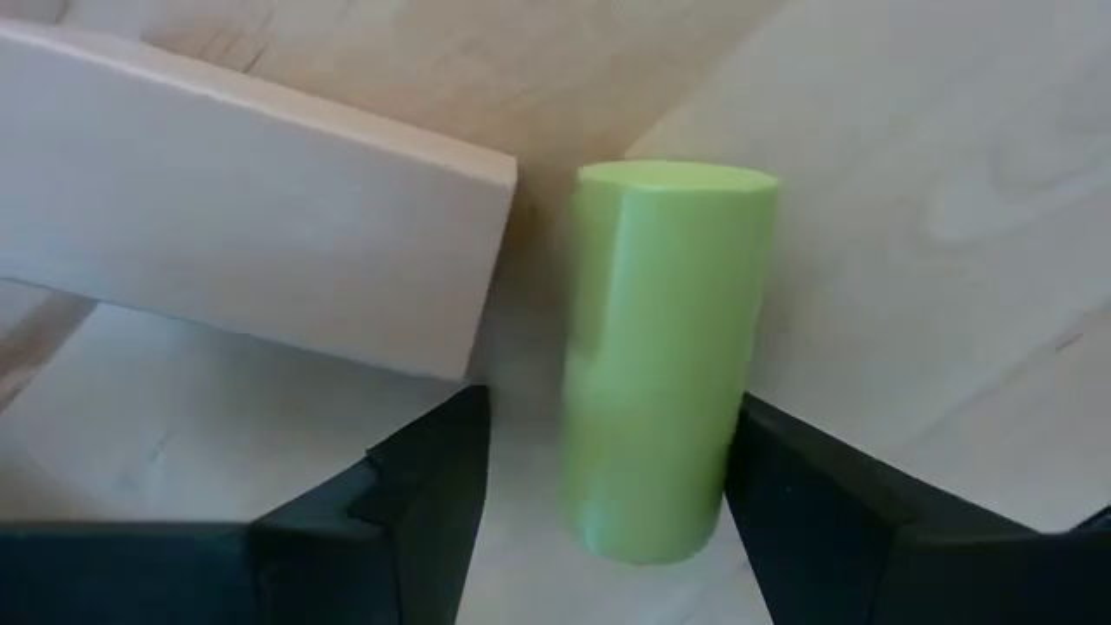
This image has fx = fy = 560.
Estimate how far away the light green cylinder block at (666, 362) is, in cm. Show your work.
Actual size ≈ 2.8 cm
Endpoints: (568, 352), (747, 372)
Size in pixels = sqrt((747 - 568)^2 + (372 - 352)^2) = 180 px
Distance from the camera = focal length * actual size / size in pixels = 560 * 2.8 / 180 = 8.7 cm
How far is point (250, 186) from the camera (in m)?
0.073
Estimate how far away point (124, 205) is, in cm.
7.2
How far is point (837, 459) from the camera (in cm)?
7.7
